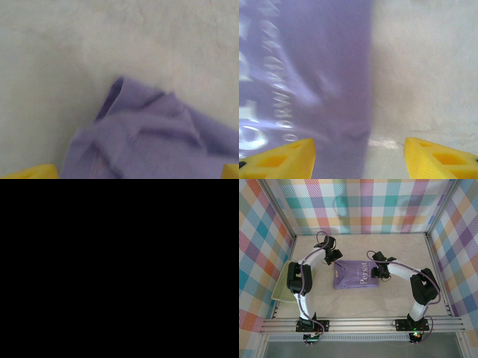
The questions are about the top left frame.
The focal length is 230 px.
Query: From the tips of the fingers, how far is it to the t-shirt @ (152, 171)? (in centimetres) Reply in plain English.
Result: 8 centimeters.
